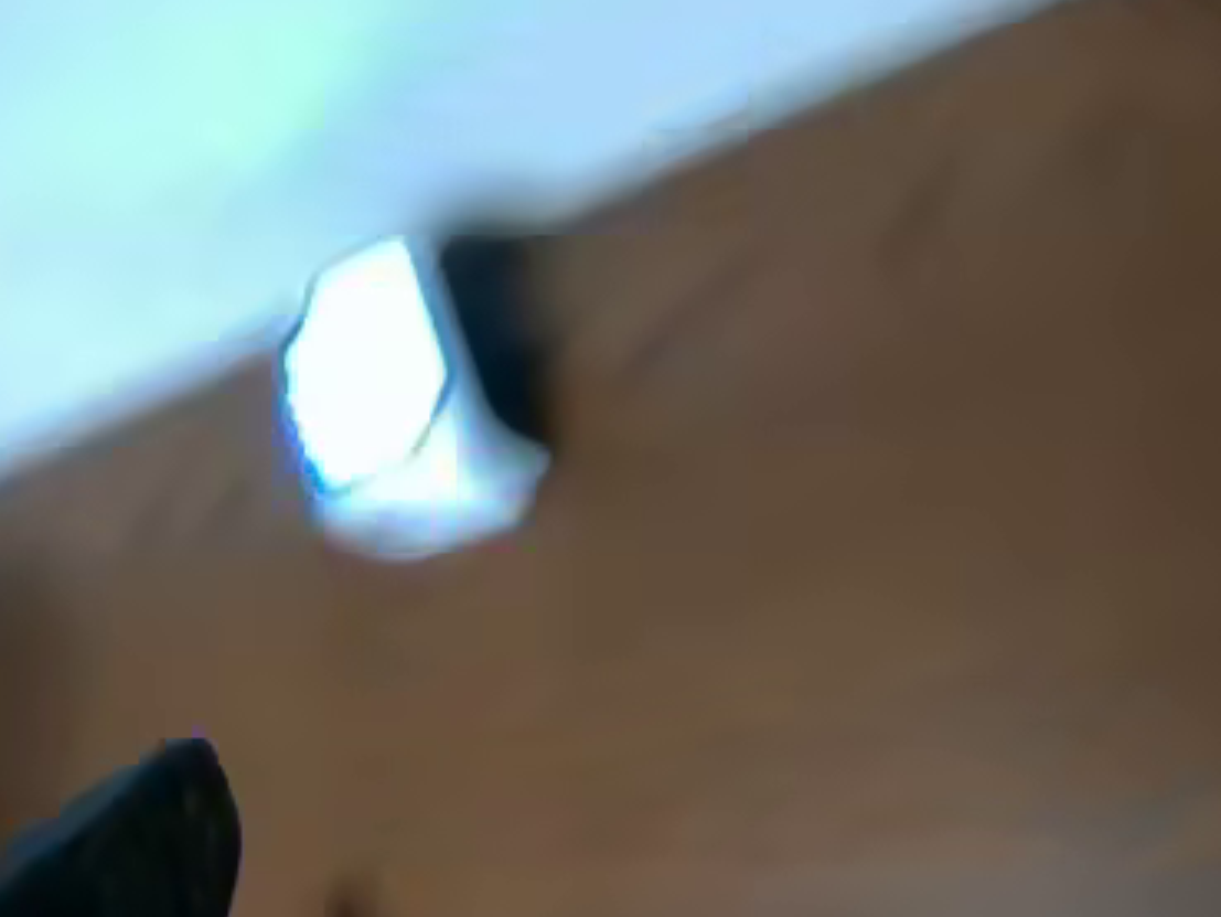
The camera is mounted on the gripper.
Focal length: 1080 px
**How wide does the scanner near (402, 402) measure?**
12.5 centimetres.

**Camera-to-scanner near (402, 402) range?**
48.3 centimetres.

